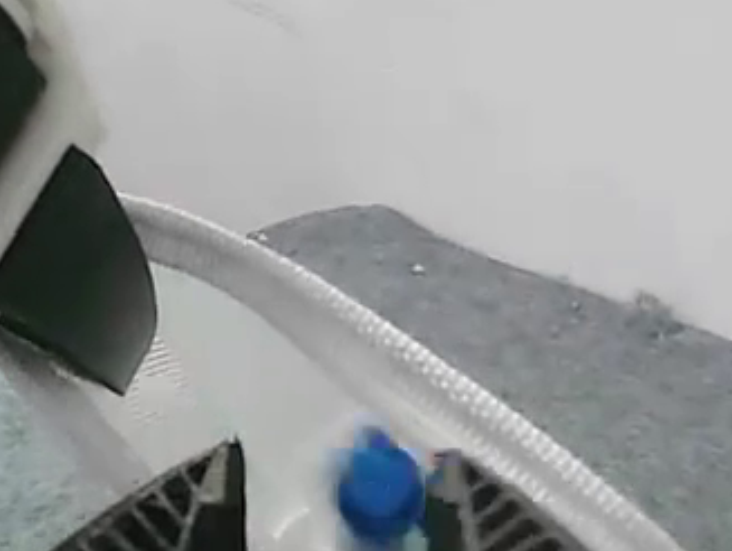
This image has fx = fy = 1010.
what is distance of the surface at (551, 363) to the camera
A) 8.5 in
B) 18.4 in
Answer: B
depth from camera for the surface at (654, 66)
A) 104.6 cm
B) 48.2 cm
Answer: B
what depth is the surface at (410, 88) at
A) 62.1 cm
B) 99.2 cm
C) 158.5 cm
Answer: A
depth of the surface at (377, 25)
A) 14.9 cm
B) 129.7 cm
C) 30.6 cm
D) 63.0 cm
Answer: D
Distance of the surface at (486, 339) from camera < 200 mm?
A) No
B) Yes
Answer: A
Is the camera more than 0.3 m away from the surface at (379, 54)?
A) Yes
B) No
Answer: A
